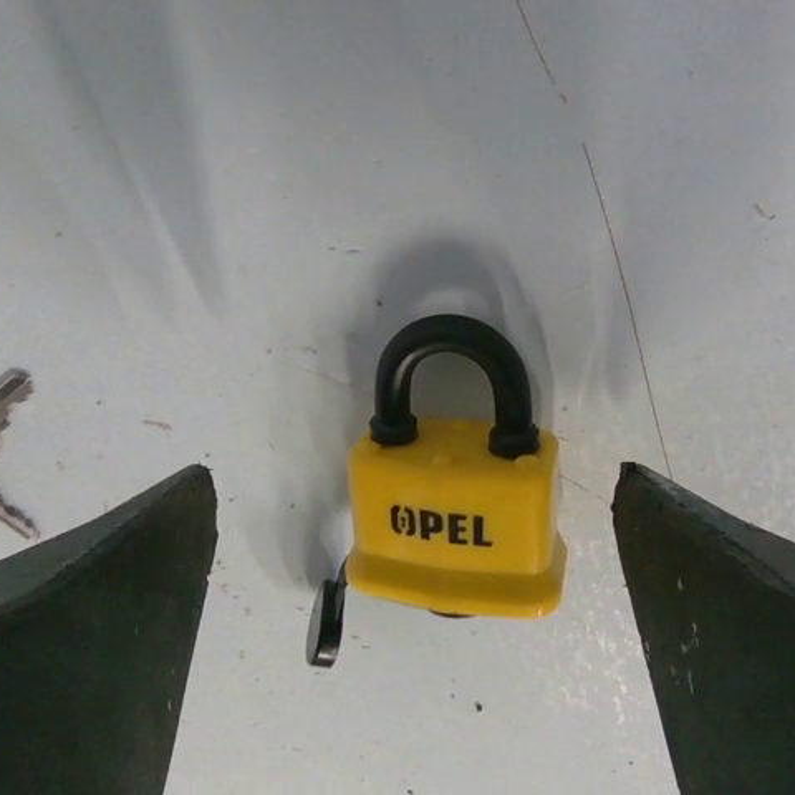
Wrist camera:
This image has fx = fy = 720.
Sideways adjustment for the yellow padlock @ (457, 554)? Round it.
Best guess: 1 centimetre right.

